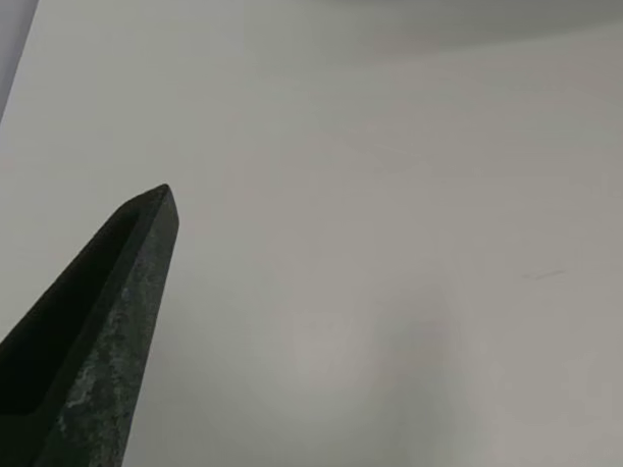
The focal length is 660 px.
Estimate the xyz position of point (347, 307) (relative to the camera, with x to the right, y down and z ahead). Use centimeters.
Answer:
(1.5, 3.0, 26.8)

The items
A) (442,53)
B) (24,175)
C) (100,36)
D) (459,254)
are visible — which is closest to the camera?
(459,254)

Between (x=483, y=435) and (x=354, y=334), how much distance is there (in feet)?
0.206

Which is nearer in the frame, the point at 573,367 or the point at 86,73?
the point at 573,367

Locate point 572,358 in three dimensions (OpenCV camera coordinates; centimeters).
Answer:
(9.5, 4.6, 23.3)

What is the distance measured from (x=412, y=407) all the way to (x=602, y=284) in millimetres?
86

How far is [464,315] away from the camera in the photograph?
252 mm

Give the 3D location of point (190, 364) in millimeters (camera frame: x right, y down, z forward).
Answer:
(-49, 54, 276)

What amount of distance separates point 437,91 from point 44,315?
0.820ft

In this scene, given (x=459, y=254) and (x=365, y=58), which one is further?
(x=365, y=58)

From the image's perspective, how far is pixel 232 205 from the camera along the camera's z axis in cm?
30.8

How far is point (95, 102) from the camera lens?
367mm

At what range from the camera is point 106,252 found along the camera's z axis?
101mm

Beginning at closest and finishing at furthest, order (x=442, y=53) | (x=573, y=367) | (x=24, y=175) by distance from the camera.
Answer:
1. (x=573, y=367)
2. (x=442, y=53)
3. (x=24, y=175)

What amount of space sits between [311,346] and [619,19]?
8.20 inches

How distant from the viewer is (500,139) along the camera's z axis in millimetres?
285

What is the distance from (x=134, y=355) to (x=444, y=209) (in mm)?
197

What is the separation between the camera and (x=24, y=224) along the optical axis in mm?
338

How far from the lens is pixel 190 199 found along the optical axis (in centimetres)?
31.7

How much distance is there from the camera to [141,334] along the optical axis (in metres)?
0.104

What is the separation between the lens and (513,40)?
12.15 inches

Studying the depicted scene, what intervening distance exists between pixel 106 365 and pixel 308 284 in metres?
0.192

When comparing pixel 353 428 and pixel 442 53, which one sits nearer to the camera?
pixel 353 428
